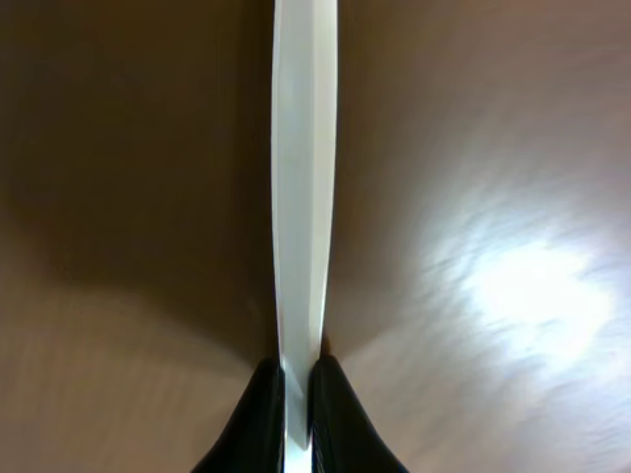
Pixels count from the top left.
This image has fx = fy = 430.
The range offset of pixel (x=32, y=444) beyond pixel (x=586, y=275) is three centimetres.
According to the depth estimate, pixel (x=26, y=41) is seven centimetres from the camera.
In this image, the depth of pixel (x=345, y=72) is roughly seven centimetres.
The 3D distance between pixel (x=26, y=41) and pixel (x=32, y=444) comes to eleven centimetres.
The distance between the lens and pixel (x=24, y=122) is eight centimetres.
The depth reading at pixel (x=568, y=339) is nine centimetres.
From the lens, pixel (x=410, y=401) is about ten centimetres away.
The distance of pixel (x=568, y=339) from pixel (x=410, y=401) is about four centimetres.
